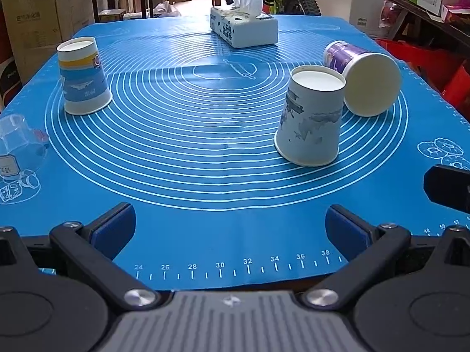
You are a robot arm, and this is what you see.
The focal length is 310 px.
Okay, and how long is the white cup at <309, 130>, in m? 0.095 metres
I'd like to know the width of the white cup at <309, 130>. I need it in m. 0.053 metres
Depth to the tissue box, please. I need it in m. 0.517 metres
